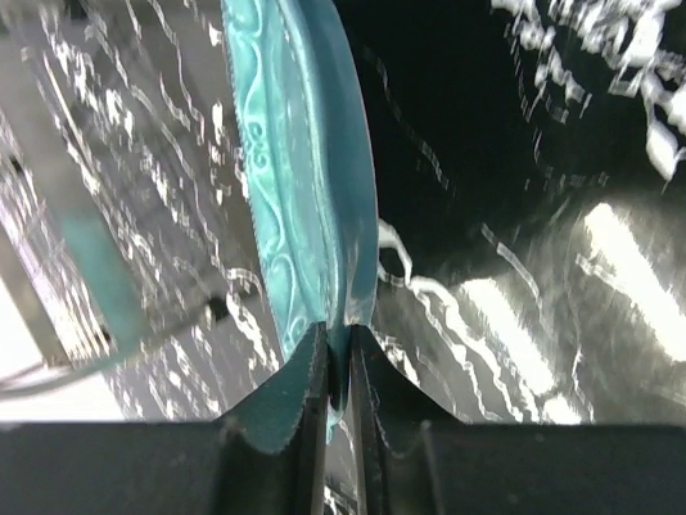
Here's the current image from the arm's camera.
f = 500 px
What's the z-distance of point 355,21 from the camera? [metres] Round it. 0.21 metres
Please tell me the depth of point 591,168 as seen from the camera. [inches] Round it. 7 inches
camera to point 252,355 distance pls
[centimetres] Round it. 40 centimetres
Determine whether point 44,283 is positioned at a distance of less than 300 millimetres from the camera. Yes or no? no
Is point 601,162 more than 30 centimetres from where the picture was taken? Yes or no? no
